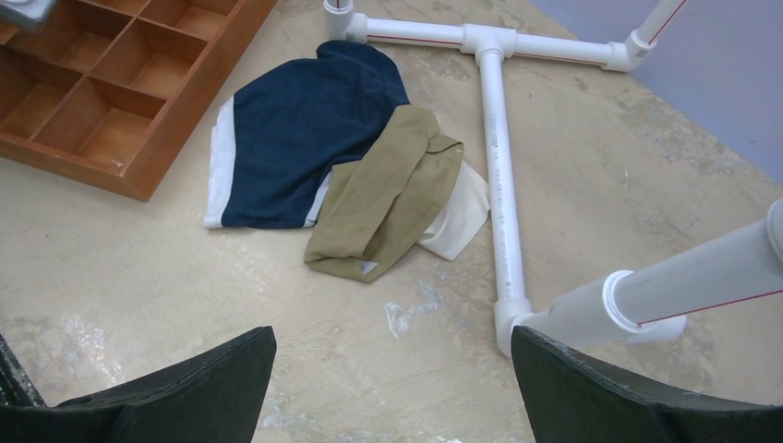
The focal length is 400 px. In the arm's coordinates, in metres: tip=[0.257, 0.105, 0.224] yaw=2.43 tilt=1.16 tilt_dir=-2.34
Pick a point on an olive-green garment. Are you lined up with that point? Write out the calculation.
Olive-green garment: pixel (390, 188)
Going straight down, the gripper lands at: (365, 371)
Offset right in the picture ≈ 0.018 m
Offset up in the picture ≈ 0.162 m
Picture right, in the arm's axes = (cos(yaw), sin(yaw)) = (cos(2.43), sin(2.43)) = (-0.757, 0.653)
Picture up, in the arm's axes = (-sin(yaw), cos(yaw)) = (-0.653, -0.757)
Move = offset right × picture right + offset up × picture up = 0.018 × (-0.757, 0.653) + 0.162 × (-0.653, -0.757) = (-0.119, -0.111) m
Target = tip + move = (0.257, 0.105) + (-0.119, -0.111) = (0.138, -0.006) m
Length of the move = √((-0.119)² + (-0.111)²) = 0.163 m
Lined up (within 0.02 m)? 0.163 ≥ 0.02, so no
